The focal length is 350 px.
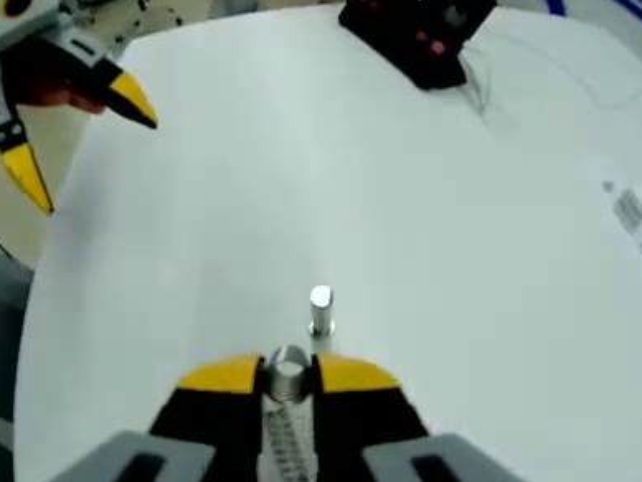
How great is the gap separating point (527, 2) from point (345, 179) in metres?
2.842

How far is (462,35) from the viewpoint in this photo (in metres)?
0.312

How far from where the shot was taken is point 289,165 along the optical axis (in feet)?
0.993

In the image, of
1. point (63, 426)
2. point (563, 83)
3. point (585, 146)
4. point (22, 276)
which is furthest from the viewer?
point (563, 83)

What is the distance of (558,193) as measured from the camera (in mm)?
282

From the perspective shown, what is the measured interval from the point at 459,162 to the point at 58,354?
38.4cm

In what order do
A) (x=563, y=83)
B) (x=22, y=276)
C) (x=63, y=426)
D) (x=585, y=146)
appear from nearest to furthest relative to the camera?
1. (x=63, y=426)
2. (x=22, y=276)
3. (x=585, y=146)
4. (x=563, y=83)

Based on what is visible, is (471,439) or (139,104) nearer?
(471,439)

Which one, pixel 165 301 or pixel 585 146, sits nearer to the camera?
pixel 165 301

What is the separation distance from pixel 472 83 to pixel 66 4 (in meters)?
4.004

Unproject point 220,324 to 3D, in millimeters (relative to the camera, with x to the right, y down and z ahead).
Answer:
(-67, 58, 226)

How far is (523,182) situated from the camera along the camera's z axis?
290 mm

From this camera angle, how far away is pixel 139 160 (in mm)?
309

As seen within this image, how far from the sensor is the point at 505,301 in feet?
0.758

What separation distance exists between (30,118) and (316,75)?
244.8 centimetres

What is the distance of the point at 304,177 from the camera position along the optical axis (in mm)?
295

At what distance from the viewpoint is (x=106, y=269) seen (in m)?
0.245

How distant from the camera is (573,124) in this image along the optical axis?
13.34 inches

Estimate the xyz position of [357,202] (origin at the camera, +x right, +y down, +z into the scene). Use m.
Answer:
(0.030, -0.031, 0.281)

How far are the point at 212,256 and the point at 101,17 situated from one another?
3.869m

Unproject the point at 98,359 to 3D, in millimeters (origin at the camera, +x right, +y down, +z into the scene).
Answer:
(-158, 93, 206)

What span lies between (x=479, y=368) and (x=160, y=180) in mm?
306
